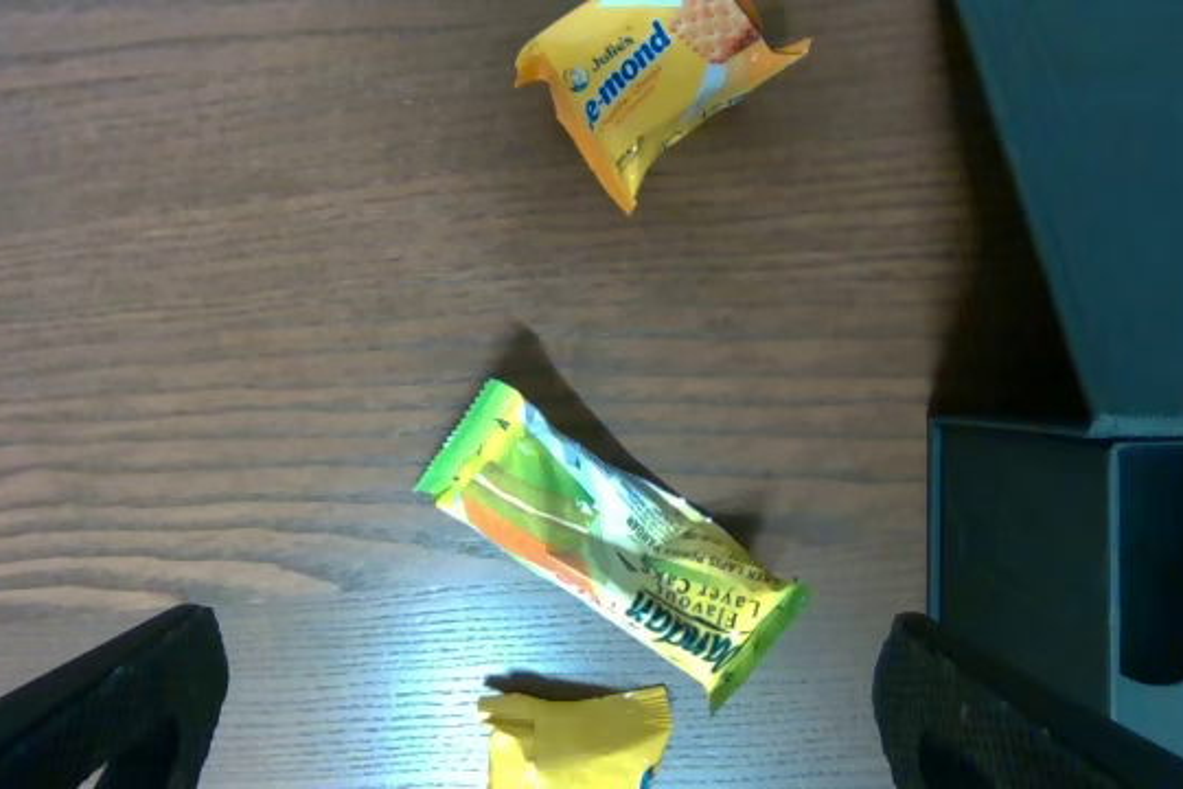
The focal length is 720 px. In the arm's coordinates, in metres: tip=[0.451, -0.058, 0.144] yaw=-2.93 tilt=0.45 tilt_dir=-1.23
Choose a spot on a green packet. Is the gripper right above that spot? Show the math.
Green packet: pixel (614, 538)
Going straight down, the gripper lands at: (566, 503)
Gap right in the image ≈ 0.015 m
Gap up in the image ≈ -0.012 m
Image right, in the arm's axes = (cos(yaw), sin(yaw)) = (cos(-2.93), sin(-2.93)) = (-0.978, -0.210)
Image up, in the arm's axes = (-sin(yaw), cos(yaw)) = (0.210, -0.978)
Move = gap right * image right + gap up * image up = 0.015 * (-0.978, -0.210) + (-0.012) * (0.210, -0.978) = (-0.017, 0.009) m
Goal = tip + move = (0.451, -0.058) + (-0.017, 0.009) = (0.434, -0.049) m
Distance to move = sqrt((-0.017)^2 + 0.009^2) = 0.019 m
Lined up (within 0.02 m)? 0.019 < 0.02, so yes
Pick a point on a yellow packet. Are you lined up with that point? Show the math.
Yellow packet: pixel (566, 744)
Going straight down, the gripper lands at: (566, 503)
Gap right in the image ≈ 0.000 m
Gap up in the image ≈ -0.079 m
Image right, in the arm's axes = (cos(yaw), sin(yaw)) = (cos(-2.93), sin(-2.93)) = (-0.978, -0.210)
Image up, in the arm's axes = (-sin(yaw), cos(yaw)) = (0.210, -0.978)
Move = gap right * image right + gap up * image up = 0.000 * (-0.978, -0.210) + (-0.079) * (0.210, -0.978) = (-0.017, 0.077) m
Goal = tip + move = (0.451, -0.058) + (-0.017, 0.077) = (0.434, 0.019) m
Distance to move = sqrt((-0.017)^2 + 0.077^2) = 0.079 m
Lined up (within 0.02 m)? 0.079 >= 0.02, so no
